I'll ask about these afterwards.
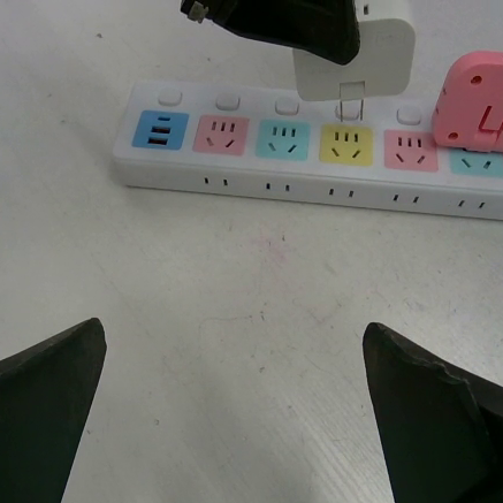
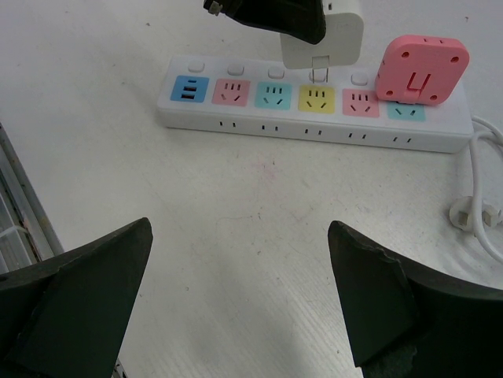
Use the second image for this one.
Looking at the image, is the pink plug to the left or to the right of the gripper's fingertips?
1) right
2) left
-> 1
